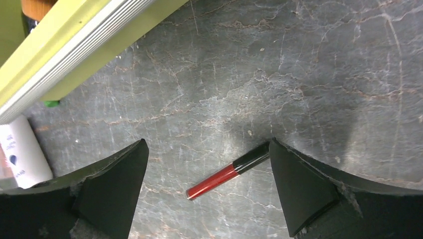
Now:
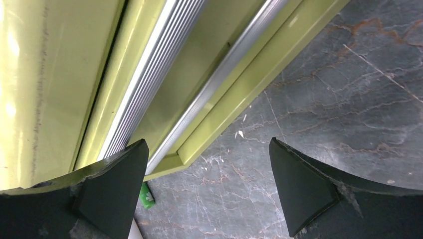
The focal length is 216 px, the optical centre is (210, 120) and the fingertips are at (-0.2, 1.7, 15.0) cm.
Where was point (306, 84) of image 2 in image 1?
out of view
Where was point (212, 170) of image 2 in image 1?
[126, 57]
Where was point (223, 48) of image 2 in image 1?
out of view
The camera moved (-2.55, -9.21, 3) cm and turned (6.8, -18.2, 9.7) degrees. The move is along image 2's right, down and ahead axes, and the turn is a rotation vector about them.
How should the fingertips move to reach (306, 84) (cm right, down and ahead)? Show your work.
Same point in image 1: out of view, so can't triangulate
Depth ≈ 17.3 cm
Right of the camera = (x - centre x) × depth / focal length = (306 - 210) × 17.3 / 216 = 7.7 cm
Down from the camera = (y - centre y) × depth / focal length = (84 - 120) × 17.3 / 216 = -2.9 cm
Offset = (right, down, depth) - fingertips = (7.7, -2.9, 17.3) - (-0.2, 1.7, 15.0) = (7.9, -4.6, 2.3) cm
Is that point where the fingertips would close? no
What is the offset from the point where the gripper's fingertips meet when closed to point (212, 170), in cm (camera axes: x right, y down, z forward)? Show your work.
Same point in image 1: (126, 57)
Lens distortion: small
Without the rotation = (126, 57) rotated by (-6.8, 18.2, -9.7) degrees = (193, 96)
Disparity in y = 96 - 170 = -74 px
Pixels from centre = 96 - 120 = -24 px
Depth = (focal length × move down - pixels from centre × move ahead) / disparity = (216 × (-9.21) - (-24) × 3) / (-74) = (-1989.36 - (-72)) / (-74) = -1917.36 / (-74) = 25.9 cm
Right of the camera = (x - centre x) × depth / focal length = (212 - 210) × 25.9 / 216 = 0.2 cm
Down from the camera = (y - centre y) × depth / focal length = (170 - 120) × 25.9 / 216 = 6.0 cm
Offset = (right, down, depth) - fingertips = (0.2, 6.0, 25.9) - (-0.2, 1.7, 15.0) = (0.4, 4.3, 10.9) cm
Is that point where the fingertips would close? no
